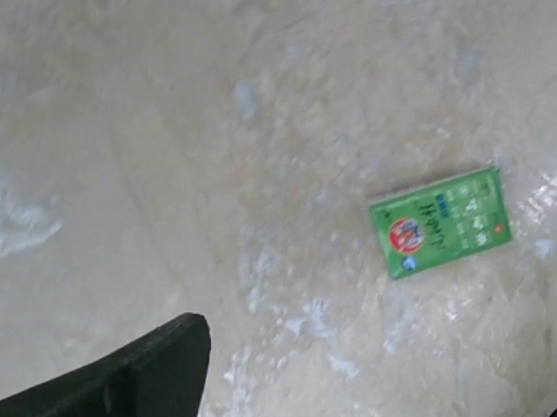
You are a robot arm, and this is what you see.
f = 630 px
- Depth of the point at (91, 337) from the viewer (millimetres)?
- 298 millimetres
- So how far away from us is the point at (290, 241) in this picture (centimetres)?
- 28.5 centimetres
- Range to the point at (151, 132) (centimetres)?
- 28.6 centimetres
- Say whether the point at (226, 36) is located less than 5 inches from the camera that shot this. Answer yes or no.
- no
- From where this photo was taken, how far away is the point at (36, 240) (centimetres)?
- 29.6 centimetres
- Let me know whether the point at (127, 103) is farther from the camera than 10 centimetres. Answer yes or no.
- yes
